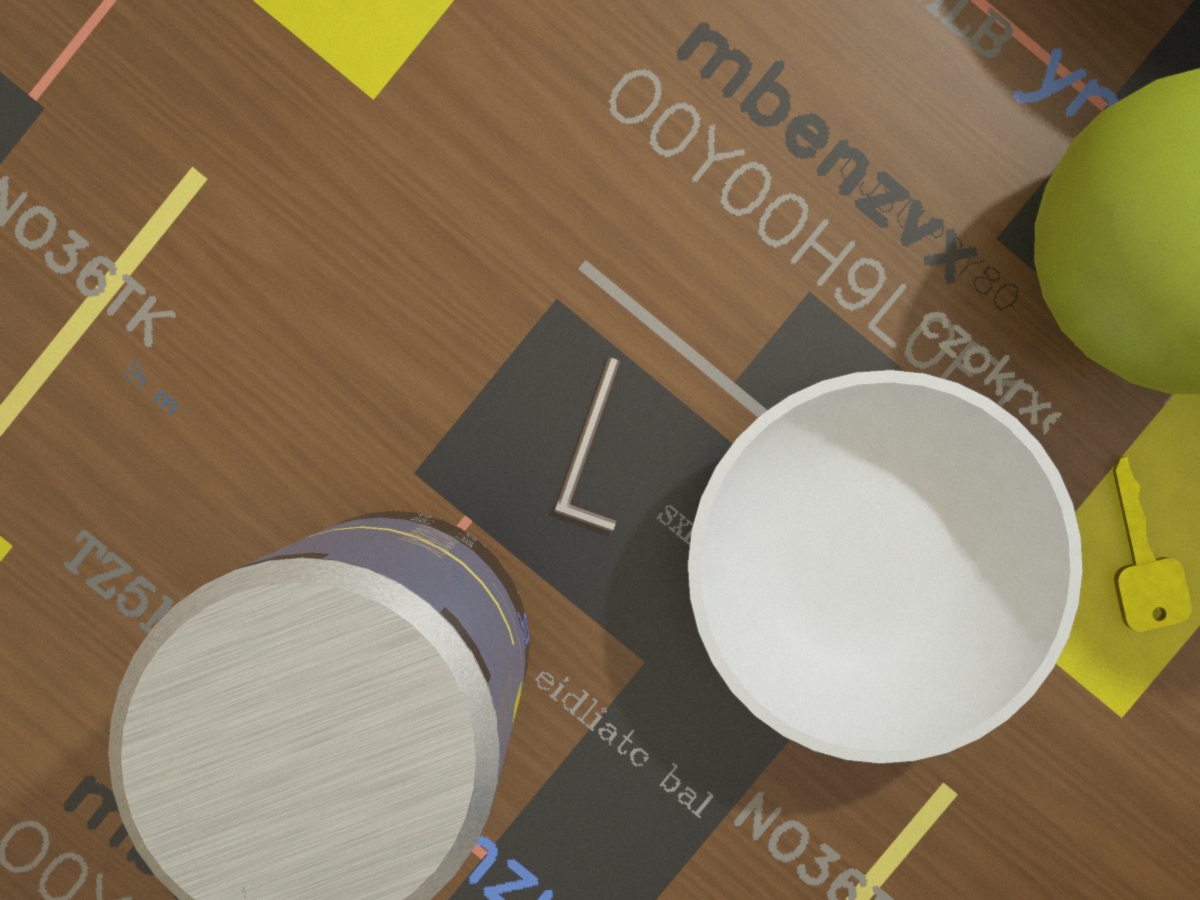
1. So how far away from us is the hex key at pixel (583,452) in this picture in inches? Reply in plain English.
It's 12.8 in away.
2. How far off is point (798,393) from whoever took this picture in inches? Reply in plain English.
Roughly 11.7 in from the viewpoint.
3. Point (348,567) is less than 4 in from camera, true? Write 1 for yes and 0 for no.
0
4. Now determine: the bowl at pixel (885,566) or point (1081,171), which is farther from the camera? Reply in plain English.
I think the bowl at pixel (885,566).
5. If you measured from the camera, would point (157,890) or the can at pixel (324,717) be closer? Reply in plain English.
The closer one is the can at pixel (324,717).
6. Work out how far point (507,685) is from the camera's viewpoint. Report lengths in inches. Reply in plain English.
Close to 9.8 in.
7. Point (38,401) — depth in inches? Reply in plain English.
Depth: 12.8 in.
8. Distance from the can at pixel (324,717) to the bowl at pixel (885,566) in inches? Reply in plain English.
Close to 6.6 in.
